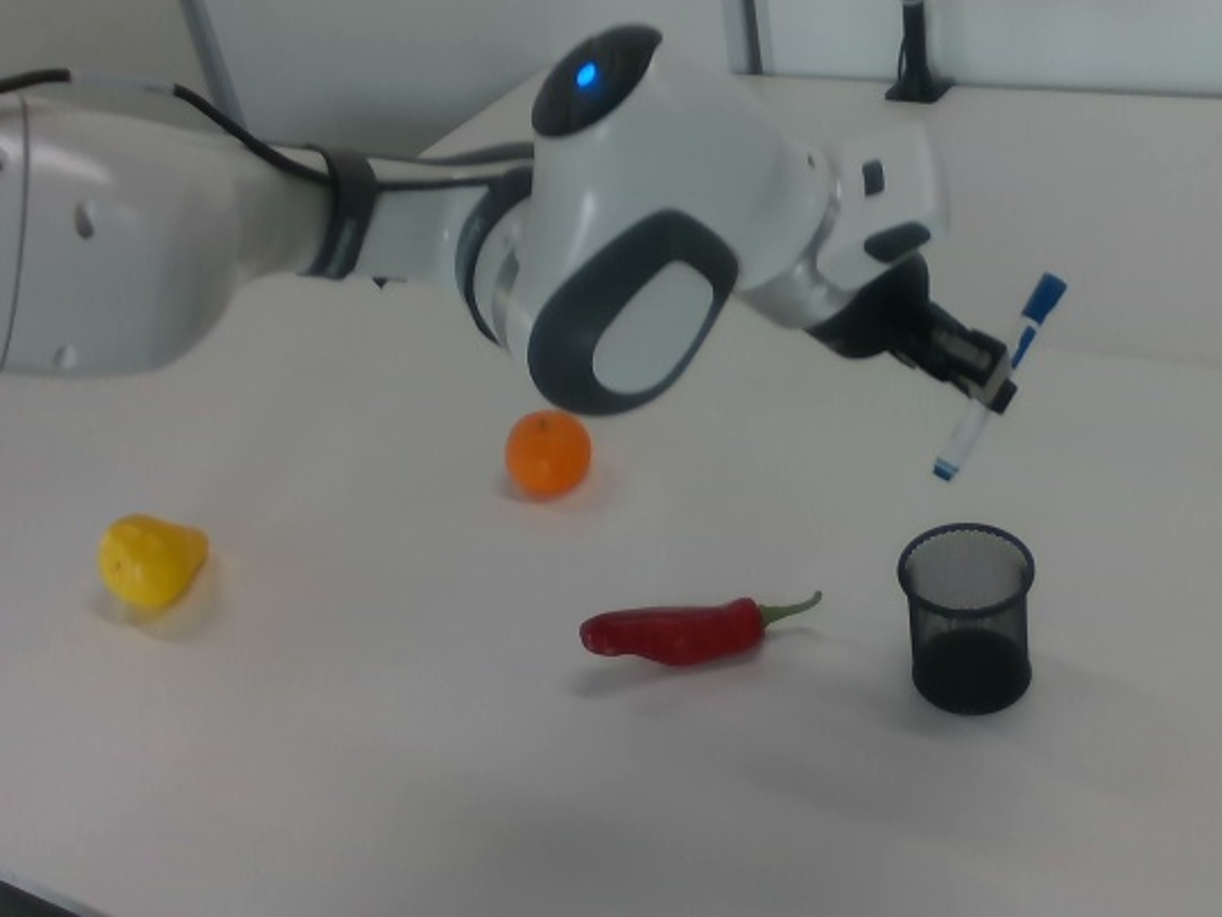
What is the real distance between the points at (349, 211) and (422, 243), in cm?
4.6
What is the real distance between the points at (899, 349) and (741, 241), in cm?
15.7
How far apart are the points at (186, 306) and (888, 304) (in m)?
0.355
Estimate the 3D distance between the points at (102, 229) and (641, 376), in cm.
24.6
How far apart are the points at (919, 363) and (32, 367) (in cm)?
45.7
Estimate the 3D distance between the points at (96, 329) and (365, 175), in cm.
18.8
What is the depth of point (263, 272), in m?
0.653
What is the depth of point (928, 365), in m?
0.788
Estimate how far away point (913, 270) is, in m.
0.741
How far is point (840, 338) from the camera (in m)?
0.741
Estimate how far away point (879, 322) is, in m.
0.734
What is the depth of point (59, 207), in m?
0.497
